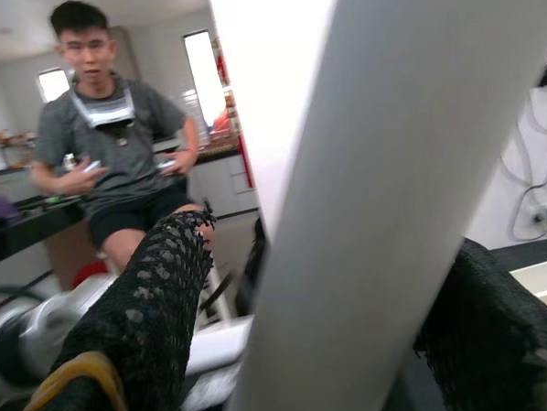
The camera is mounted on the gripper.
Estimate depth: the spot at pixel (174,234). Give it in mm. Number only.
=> 85
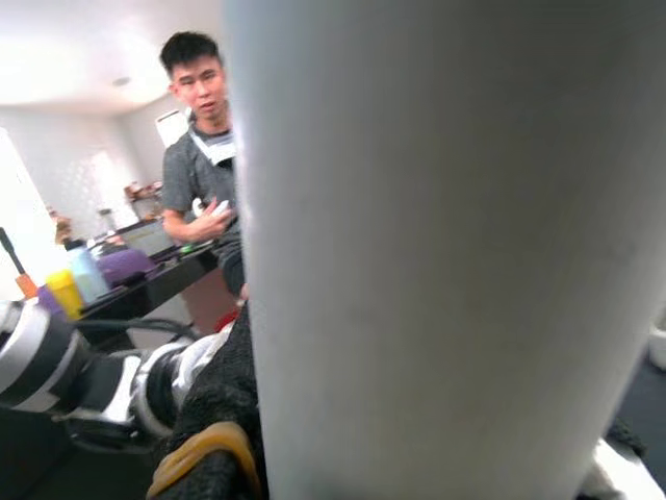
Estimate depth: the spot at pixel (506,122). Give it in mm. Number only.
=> 46
